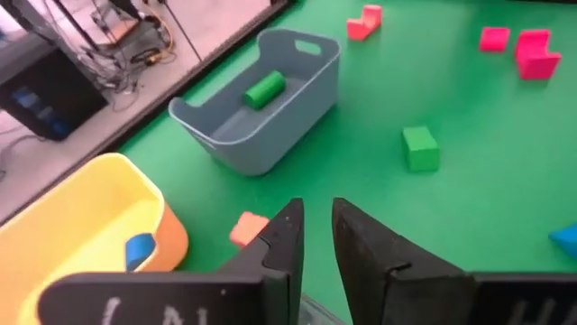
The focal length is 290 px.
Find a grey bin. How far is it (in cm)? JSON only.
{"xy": [257, 144], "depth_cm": 30.9}
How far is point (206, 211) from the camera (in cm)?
35.6
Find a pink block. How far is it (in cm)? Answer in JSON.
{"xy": [493, 34], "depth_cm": 40.9}
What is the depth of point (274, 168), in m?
0.375
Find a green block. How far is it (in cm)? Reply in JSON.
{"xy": [421, 147], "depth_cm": 30.9}
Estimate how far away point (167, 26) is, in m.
2.946
